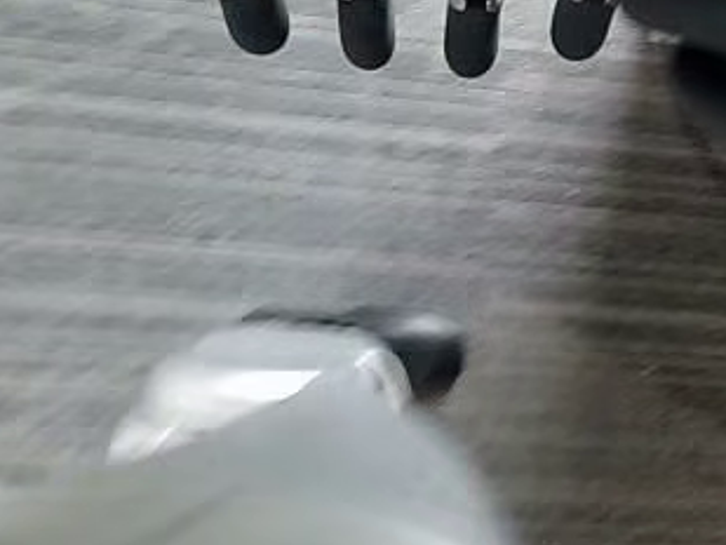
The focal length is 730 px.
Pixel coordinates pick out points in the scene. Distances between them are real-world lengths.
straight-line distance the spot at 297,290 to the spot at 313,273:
18 millimeters
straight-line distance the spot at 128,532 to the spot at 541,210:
407 millimeters
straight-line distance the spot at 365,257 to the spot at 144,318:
175 millimeters
